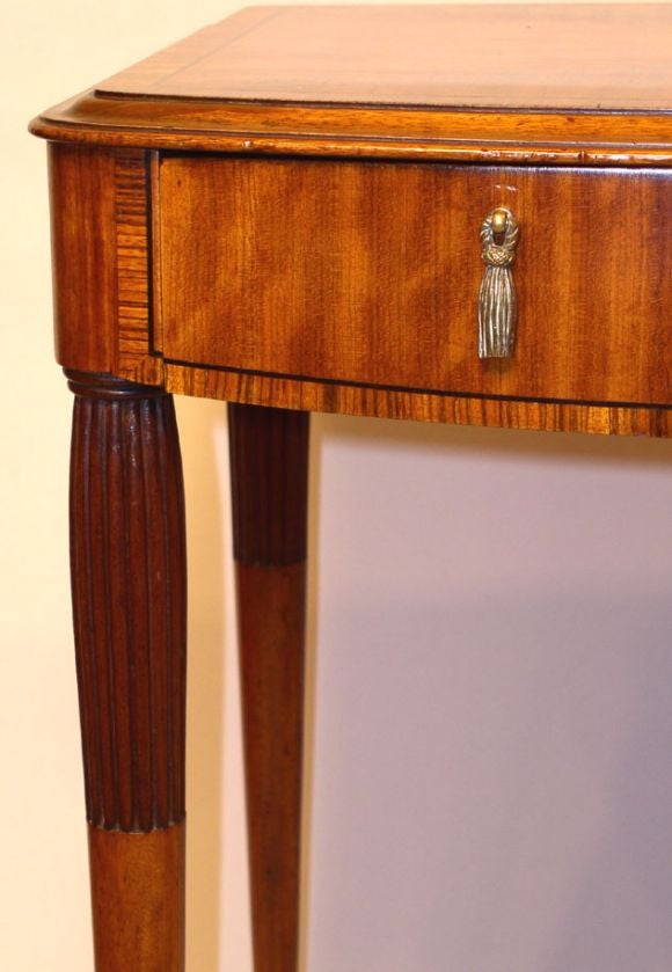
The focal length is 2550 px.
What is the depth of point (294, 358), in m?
1.16
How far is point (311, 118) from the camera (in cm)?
114.4
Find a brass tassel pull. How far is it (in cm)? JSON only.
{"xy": [497, 285], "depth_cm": 111.4}
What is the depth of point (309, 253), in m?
1.15
